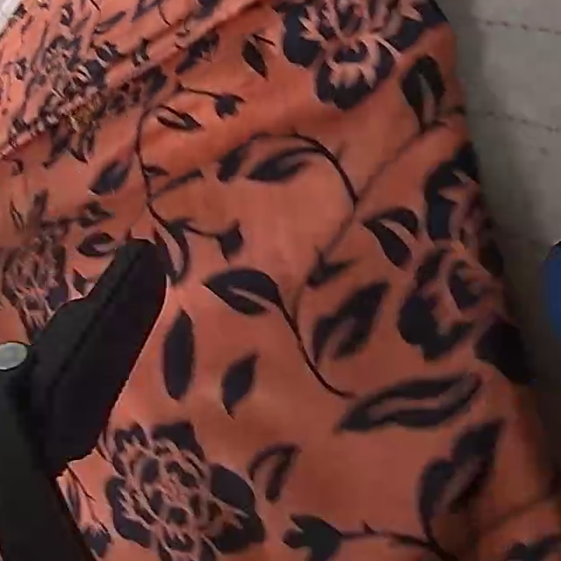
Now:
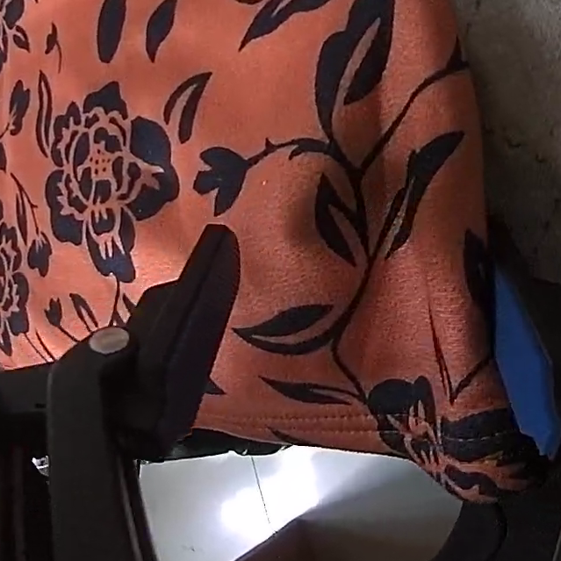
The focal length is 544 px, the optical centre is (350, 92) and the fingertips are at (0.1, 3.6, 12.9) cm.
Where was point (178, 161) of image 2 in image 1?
[265, 513]
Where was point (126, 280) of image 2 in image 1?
out of view
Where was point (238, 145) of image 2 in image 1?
[332, 519]
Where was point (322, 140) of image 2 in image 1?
[422, 538]
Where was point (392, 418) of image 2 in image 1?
out of view
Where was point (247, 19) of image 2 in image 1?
[338, 410]
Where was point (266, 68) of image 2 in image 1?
[362, 463]
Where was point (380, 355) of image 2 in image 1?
out of view
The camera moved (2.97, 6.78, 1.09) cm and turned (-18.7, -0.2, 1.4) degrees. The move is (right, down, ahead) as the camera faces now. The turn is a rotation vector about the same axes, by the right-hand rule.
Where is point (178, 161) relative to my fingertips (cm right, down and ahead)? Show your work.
In image 1: (265, 513)
Lens distortion: too large to triangulate
Estimated depth: about 16.6 cm
Right of the camera: about -5.5 cm
Down from the camera: about 2.2 cm
From the fingertips = (right, down, depth) - fingertips = (-5.5, 2.2, 16.6) - (0.1, 3.6, 12.9) = (-5.6, -1.4, 3.7) cm
Between the fingers? no
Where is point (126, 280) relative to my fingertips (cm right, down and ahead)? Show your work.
In image 1: out of view, so can't triangulate
Estimated depth: about 17.0 cm
Right of the camera: about -7.8 cm
Down from the camera: about 6.5 cm
From the fingertips = (right, down, depth) - fingertips = (-7.8, 6.5, 17.0) - (0.1, 3.6, 12.9) = (-7.9, 2.9, 4.1) cm
Between the fingers? no
